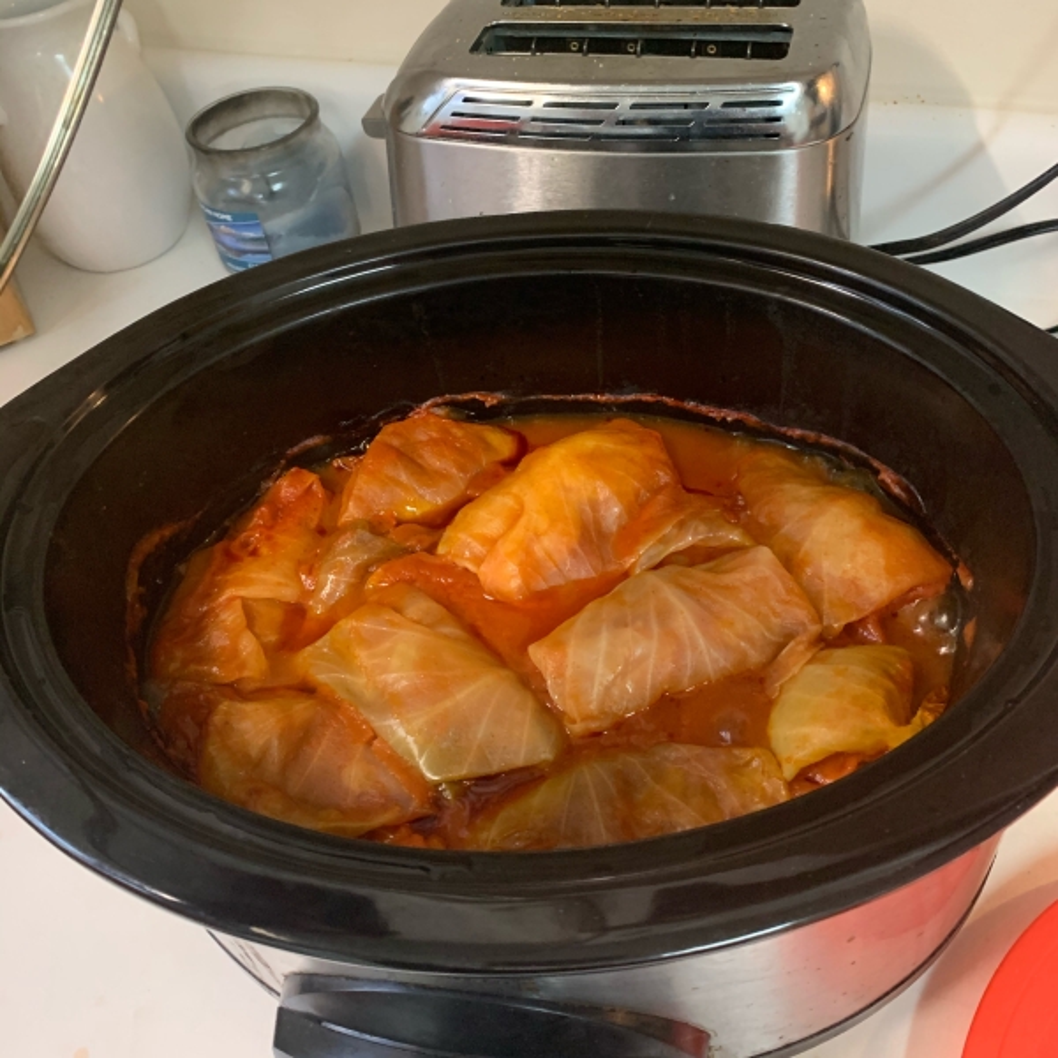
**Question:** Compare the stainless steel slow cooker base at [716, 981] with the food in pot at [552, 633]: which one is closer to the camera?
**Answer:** The stainless steel slow cooker base.

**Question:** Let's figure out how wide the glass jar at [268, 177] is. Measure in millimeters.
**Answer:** 82 millimeters.

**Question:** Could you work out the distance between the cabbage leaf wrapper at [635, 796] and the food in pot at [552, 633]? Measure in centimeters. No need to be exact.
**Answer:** 8 centimeters.

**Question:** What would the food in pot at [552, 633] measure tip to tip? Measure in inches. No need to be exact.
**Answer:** 11 inches.

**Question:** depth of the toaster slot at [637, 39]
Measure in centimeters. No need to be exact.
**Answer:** 66 centimeters.

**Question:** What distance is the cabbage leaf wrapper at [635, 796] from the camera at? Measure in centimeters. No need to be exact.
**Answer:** 52 centimeters.

